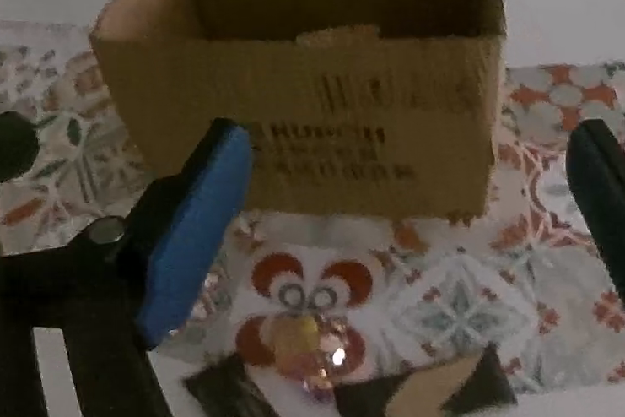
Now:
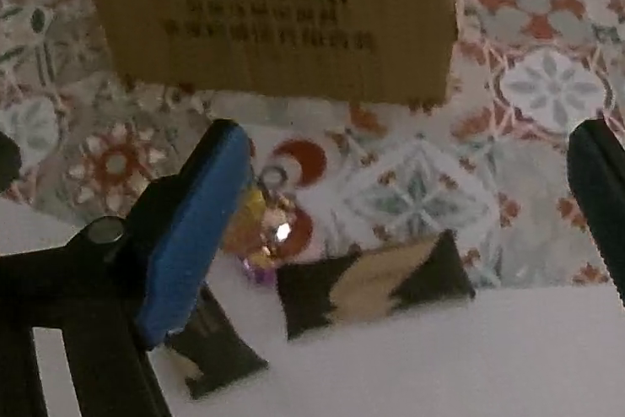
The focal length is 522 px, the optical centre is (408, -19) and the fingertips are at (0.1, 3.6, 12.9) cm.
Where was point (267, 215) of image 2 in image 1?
[322, 341]
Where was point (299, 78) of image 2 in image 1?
[341, 199]
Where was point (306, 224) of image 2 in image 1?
[358, 346]
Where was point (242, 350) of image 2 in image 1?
out of view
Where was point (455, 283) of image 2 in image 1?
[499, 393]
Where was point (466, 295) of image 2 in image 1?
[508, 403]
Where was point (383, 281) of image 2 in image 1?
[433, 395]
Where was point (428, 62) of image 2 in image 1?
[467, 185]
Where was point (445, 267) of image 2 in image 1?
[490, 379]
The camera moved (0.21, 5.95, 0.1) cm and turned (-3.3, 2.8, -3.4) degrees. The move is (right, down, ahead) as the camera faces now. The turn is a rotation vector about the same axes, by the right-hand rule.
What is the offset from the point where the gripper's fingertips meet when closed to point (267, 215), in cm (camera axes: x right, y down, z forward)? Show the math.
In image 1: (322, 341)
Lens distortion: too large to triangulate
Depth by eye ≈ 23.1 cm
Right of the camera ≈ -6.9 cm
Down from the camera ≈ 11.5 cm
From the fingertips = (right, down, depth) - fingertips = (-6.9, 11.5, 23.1) - (0.1, 3.6, 12.9) = (-7.0, 7.9, 10.2) cm
Between the fingers? no
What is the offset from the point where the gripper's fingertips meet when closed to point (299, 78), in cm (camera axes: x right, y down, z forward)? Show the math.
In image 1: (341, 199)
Lens distortion: too large to triangulate
Depth by eye ≈ 31.6 cm
Right of the camera ≈ -6.8 cm
Down from the camera ≈ 6.0 cm
From the fingertips = (right, down, depth) - fingertips = (-6.8, 6.0, 31.6) - (0.1, 3.6, 12.9) = (-6.9, 2.4, 18.7) cm
Between the fingers? no
